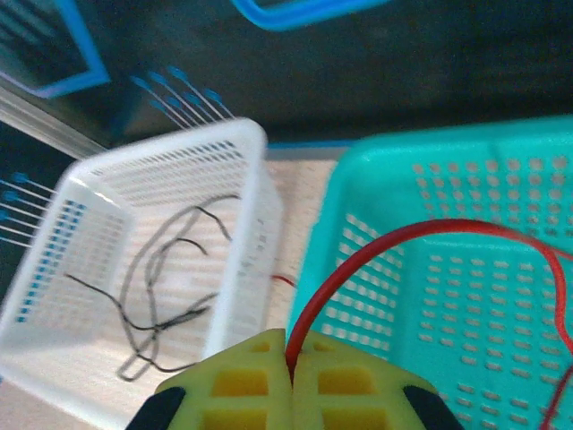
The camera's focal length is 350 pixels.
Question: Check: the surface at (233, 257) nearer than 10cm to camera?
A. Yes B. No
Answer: B. No

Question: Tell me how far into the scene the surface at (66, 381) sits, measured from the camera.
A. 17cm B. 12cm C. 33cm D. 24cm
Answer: C. 33cm

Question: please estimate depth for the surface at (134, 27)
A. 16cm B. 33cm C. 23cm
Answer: B. 33cm

